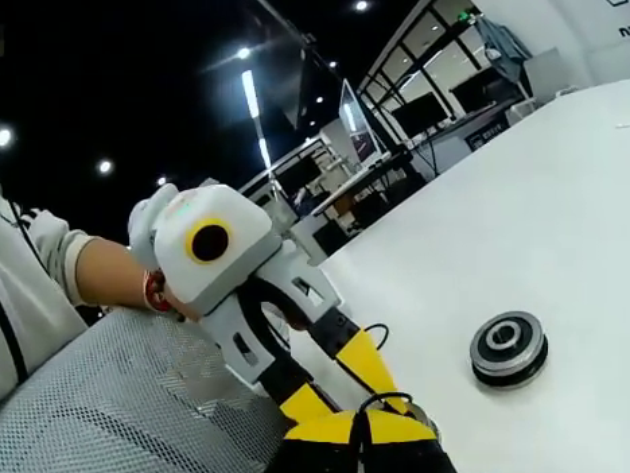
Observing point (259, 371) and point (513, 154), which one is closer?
point (259, 371)

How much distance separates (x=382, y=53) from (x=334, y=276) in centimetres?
477.6

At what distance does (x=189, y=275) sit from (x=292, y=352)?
0.689 feet

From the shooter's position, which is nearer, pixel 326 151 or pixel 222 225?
pixel 222 225

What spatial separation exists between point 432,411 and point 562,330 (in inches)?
3.38

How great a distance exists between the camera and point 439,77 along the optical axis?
3.47 m

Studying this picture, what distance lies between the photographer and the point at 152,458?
122 mm

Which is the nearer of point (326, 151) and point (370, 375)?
point (370, 375)

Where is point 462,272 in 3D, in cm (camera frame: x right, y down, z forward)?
(13.1, 3.0, 22.8)

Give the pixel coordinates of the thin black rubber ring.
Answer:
(382, 402)

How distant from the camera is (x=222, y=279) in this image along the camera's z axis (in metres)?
0.17

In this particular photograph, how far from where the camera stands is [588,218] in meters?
0.15

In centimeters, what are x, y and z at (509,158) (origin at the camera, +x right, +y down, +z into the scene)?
(35.2, -16.1, 42.9)

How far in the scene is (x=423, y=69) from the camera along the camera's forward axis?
3.65 metres

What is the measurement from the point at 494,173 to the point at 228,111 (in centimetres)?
388.8

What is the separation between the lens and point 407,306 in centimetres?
24.3

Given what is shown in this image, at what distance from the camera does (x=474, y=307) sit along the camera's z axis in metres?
0.18

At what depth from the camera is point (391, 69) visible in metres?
4.27
